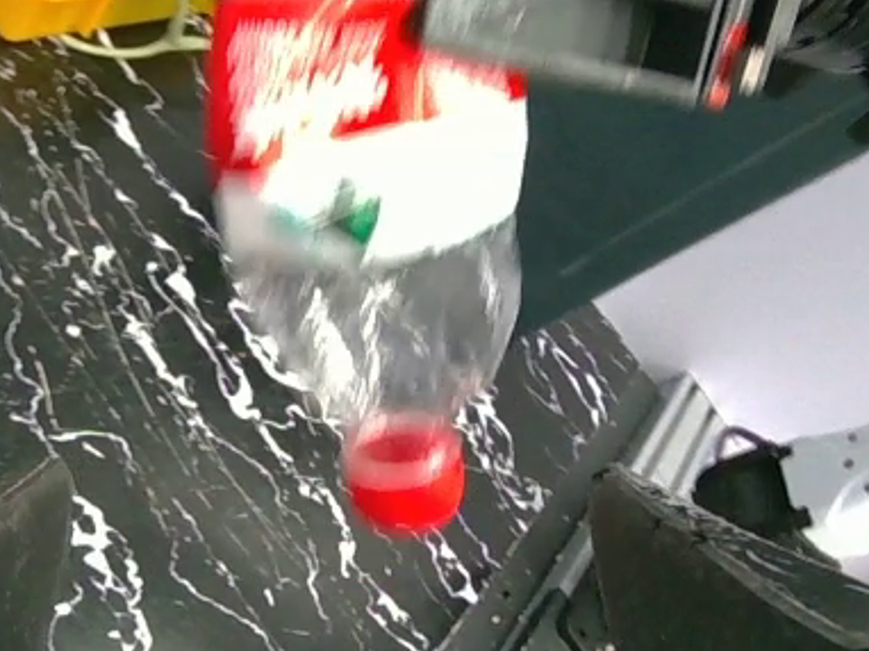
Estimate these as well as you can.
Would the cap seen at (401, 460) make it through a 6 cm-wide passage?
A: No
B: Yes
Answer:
B
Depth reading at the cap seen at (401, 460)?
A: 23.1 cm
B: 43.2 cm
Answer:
A
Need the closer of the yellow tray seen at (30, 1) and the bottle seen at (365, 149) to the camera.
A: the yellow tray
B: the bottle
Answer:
B
